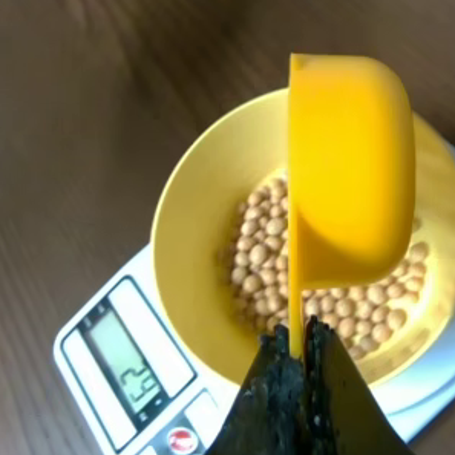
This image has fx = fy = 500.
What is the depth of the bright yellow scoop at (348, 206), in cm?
11.1
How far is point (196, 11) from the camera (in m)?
0.356
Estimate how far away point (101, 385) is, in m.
0.249
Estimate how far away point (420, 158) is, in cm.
18.3
